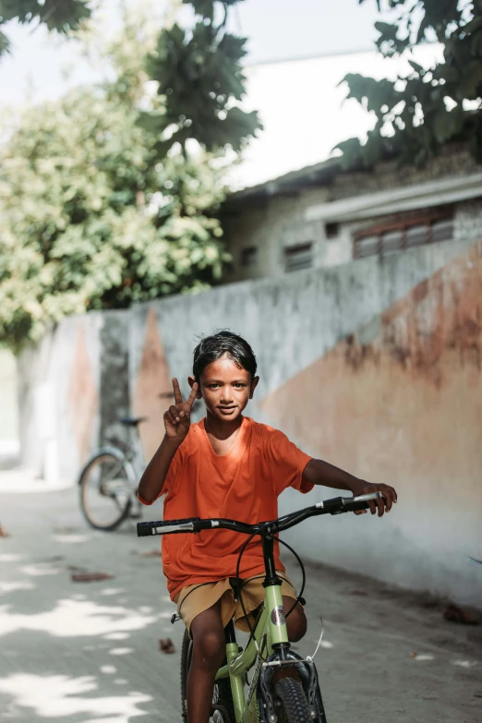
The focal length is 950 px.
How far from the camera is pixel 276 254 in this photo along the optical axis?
13500 millimetres

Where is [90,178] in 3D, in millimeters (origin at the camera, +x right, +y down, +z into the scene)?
(-2298, -2800, 14484)

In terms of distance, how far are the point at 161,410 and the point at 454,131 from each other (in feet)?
18.6

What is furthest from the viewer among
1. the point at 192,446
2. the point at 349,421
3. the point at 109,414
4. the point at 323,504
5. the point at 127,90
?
the point at 127,90

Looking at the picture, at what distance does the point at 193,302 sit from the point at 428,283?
380 cm

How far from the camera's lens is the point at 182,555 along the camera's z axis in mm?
3018

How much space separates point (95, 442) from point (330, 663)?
8.38 metres

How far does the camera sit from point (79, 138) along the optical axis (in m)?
14.5

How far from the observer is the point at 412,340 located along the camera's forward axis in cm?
604

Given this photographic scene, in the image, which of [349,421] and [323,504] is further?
[349,421]

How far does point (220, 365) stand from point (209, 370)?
1.6 inches

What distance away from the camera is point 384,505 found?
2.66 metres

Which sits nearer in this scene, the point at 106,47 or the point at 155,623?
the point at 155,623

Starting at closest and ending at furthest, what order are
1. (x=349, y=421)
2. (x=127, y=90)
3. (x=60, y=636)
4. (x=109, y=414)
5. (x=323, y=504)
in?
(x=323, y=504), (x=60, y=636), (x=349, y=421), (x=109, y=414), (x=127, y=90)

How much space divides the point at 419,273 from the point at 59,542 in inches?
167

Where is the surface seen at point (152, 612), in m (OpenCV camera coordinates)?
(-0.54, 1.53, 5.76)

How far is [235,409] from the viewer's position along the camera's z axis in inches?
117

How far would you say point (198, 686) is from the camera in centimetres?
287

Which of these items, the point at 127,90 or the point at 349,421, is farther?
the point at 127,90

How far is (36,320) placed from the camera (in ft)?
48.3

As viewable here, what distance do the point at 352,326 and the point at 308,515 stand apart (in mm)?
4156

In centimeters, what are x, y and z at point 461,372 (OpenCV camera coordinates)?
(131, 7, 561)

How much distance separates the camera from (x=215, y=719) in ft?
10.1
